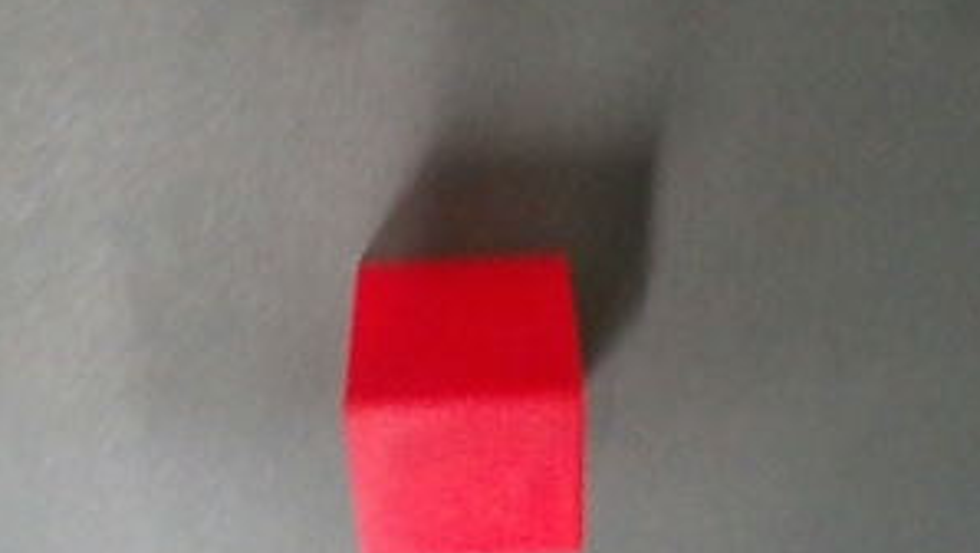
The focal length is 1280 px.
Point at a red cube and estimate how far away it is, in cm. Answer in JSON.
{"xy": [468, 422], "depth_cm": 18.2}
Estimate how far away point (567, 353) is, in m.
0.189
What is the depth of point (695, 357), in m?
0.224
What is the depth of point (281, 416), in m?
0.228
